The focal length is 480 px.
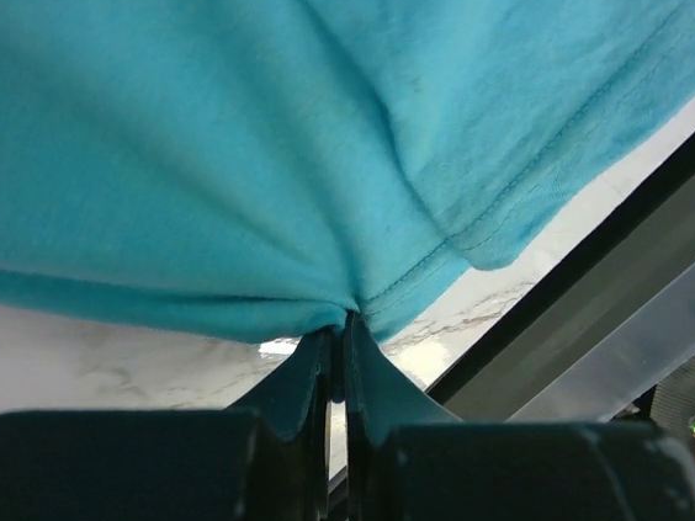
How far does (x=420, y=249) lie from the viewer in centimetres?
14.5

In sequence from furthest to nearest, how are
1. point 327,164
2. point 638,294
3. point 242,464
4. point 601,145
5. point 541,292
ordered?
point 638,294 → point 541,292 → point 601,145 → point 327,164 → point 242,464

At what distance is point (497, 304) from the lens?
21.3cm

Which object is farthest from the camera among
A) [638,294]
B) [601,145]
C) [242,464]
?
[638,294]

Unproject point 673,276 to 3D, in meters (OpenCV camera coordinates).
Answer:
(0.206, 0.010, 0.305)

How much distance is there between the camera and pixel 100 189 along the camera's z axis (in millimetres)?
93

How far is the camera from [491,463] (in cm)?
3.1

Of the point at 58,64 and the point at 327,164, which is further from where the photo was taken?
the point at 327,164

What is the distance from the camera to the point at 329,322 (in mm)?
136

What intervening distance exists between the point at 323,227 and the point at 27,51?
0.232ft

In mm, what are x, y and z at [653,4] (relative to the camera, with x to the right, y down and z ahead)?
(79, -66, 125)

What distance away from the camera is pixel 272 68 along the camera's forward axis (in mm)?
97

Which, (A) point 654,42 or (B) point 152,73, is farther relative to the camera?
(A) point 654,42

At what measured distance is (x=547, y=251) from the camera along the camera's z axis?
20.0cm

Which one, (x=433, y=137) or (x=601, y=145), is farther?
(x=601, y=145)

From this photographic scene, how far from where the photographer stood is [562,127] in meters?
0.14

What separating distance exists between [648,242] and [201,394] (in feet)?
0.73

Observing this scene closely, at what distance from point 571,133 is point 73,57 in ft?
0.41

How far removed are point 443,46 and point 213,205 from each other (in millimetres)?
62

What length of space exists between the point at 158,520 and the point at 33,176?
0.258 feet

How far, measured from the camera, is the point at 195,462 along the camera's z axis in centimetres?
3.1

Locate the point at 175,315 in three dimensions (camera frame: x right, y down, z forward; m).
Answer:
(-0.042, 0.014, 0.117)

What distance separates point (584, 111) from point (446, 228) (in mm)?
51
